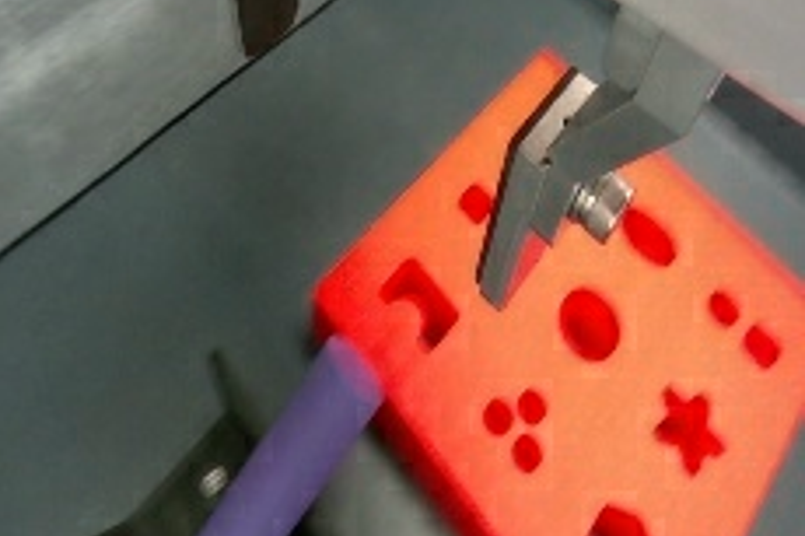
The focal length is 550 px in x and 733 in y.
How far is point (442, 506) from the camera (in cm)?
31.6
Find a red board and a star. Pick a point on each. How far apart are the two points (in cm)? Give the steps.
Red board: pixel (607, 446), depth ≈ 29.5 cm
Star: pixel (684, 422), depth ≈ 31.3 cm
Difference in the image plane ≈ 5.4 cm
Depth difference = 31.3 − 29.5 = 1.8 cm
Straight-line distance = √(difference in the image plane² + depth difference²) = √(5.4² + 1.8²) = 5.7 cm
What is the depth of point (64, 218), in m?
0.389
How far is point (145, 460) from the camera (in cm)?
32.8
